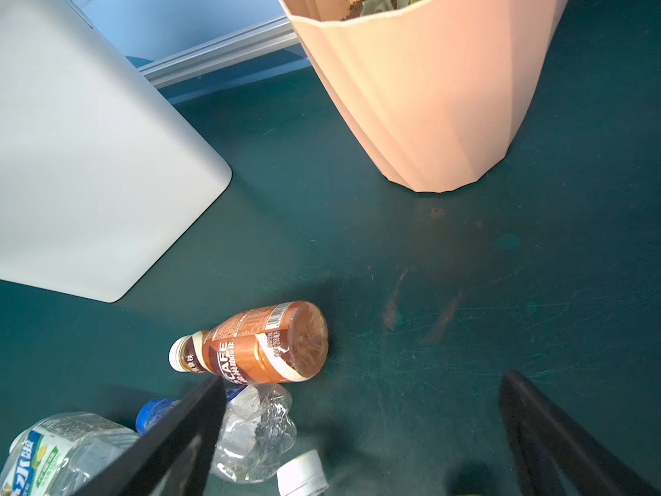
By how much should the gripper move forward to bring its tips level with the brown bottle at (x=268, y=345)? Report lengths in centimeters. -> The brown bottle at (x=268, y=345) is 8.9 cm ahead.
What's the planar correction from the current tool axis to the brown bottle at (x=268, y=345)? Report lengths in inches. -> The gripper should go 2.3 in left and 2.9 in down.
